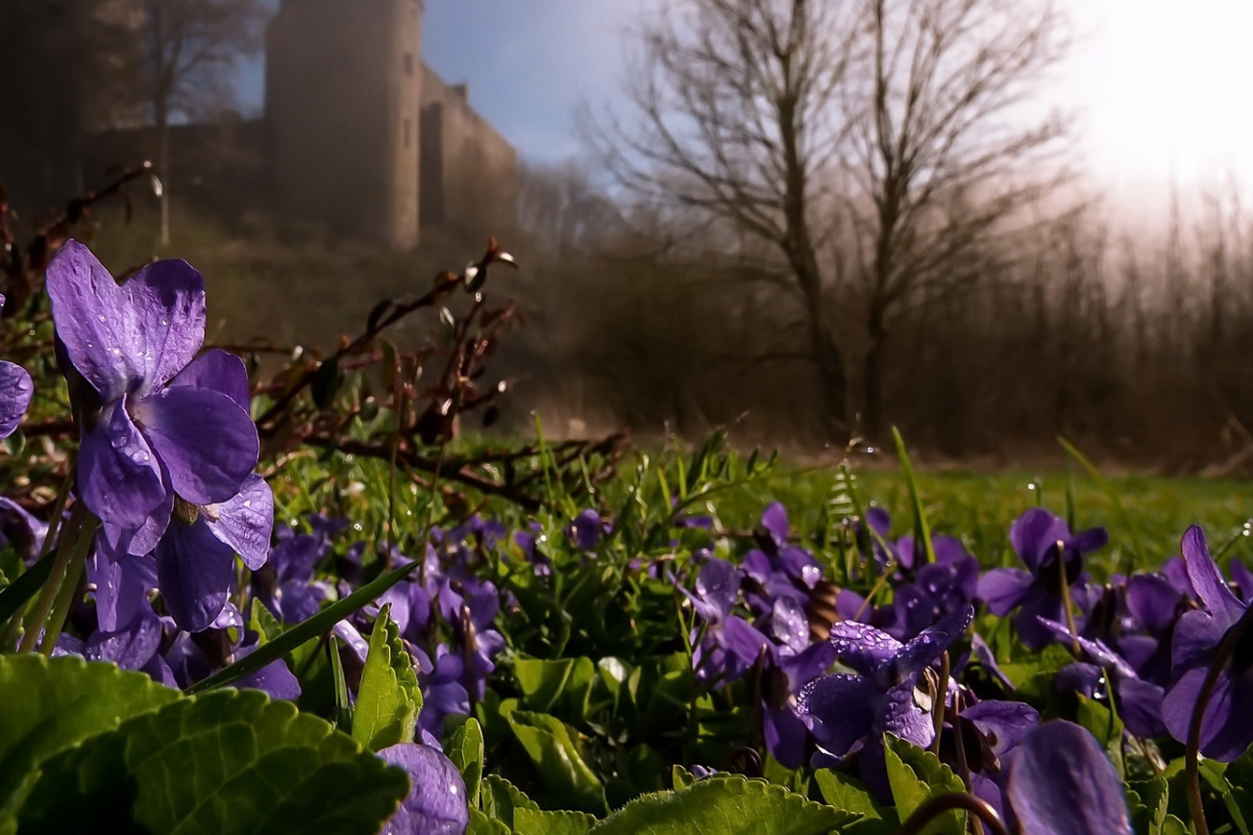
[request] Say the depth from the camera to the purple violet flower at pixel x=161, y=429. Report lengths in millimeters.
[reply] Roughly 92 mm
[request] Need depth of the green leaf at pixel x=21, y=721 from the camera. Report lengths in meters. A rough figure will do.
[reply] Roughly 0.08 m
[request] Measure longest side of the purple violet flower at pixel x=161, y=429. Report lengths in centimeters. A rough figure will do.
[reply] Roughly 3 cm
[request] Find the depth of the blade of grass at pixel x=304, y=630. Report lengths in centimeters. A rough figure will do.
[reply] Roughly 9 cm
